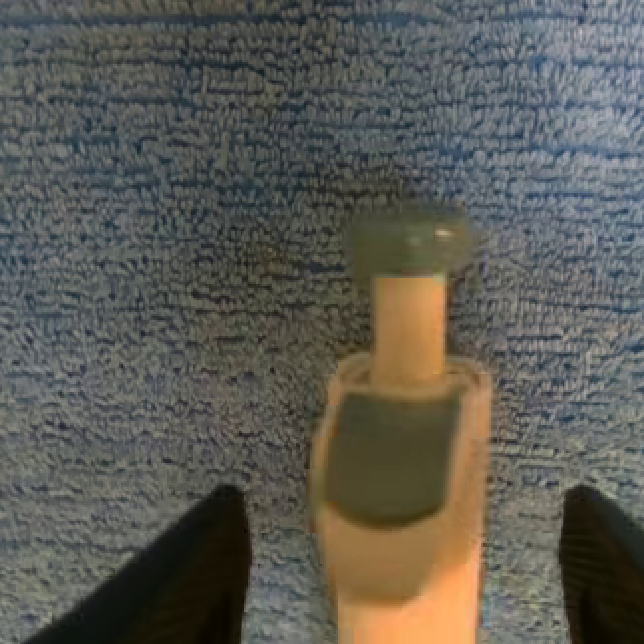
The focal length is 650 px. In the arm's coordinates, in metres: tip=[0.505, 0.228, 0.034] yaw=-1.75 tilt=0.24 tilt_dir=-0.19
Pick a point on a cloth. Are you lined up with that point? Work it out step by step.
Cloth: pixel (90, 130)
Spot straight below the gripper: (391, 504)
Error right in the image ≈ -0.059 m
Error up in the image ≈ 0.058 m
Image right, in the arm's axes = (cos(yaw), sin(yaw)) = (cos(-1.75), sin(-1.75)) = (-0.178, -0.984)
Image up, in the arm's axes = (-sin(yaw), cos(yaw)) = (0.984, -0.178)
Move = error right * image right + error up * image up = -0.059 * (-0.178, -0.984) + 0.058 * (0.984, -0.178) = (0.068, 0.048) m
New position = tip + move = (0.505, 0.228) + (0.068, 0.048) = (0.573, 0.276) m
Length of the move = sqrt(0.068^2 + 0.048^2) = 0.083 m
Lined up (within 0.02 m)? 0.083 >= 0.02, so no
